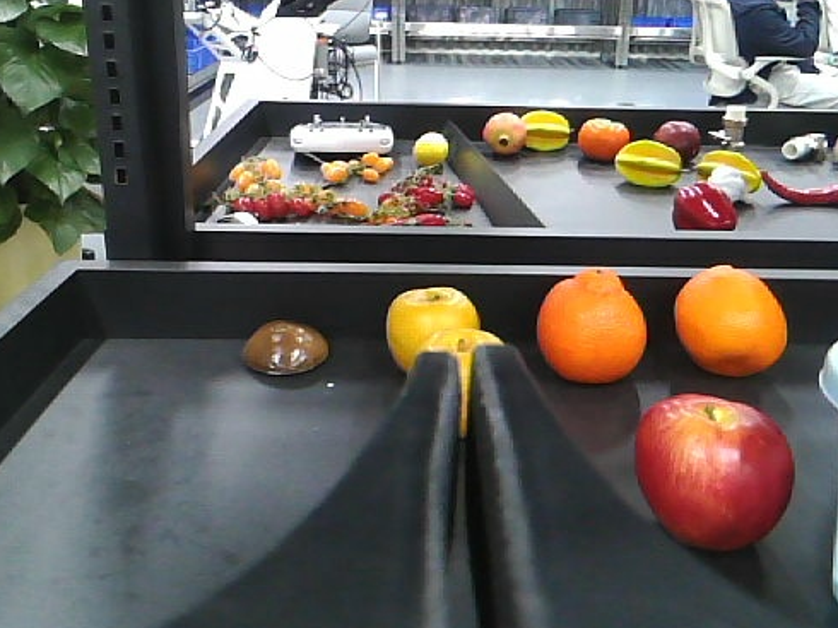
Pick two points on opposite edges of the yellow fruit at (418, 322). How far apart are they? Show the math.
True size ≈ 7.7 cm
Endpoints: (387, 341), (464, 295)
Apparent size = sqrt((464 - 387)^2 + (341 - 295)^2) = 90 px
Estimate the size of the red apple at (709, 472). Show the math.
True size ≈ 9.6 cm
Endpoints: (637, 472), (794, 472)
Apparent size = 794 - 637 = 157 px
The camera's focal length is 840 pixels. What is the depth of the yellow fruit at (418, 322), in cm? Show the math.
Depth = focal length * true size / apparent size = 840 * 7.7 / 90 = 71.9 cm
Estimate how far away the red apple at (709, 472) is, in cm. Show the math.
Depth = focal length * true size / apparent size = 840 * 9.6 / 157 = 51.4 cm
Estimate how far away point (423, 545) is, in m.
0.071
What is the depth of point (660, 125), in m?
1.600
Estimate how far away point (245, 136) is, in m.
1.456
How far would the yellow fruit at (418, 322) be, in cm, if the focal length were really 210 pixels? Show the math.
Depth = focal length * true size / apparent size = 210 * 7.7 / 90 = 18.0 cm
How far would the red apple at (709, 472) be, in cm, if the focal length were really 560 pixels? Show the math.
Depth = focal length * true size / apparent size = 560 * 9.6 / 157 = 34.2 cm
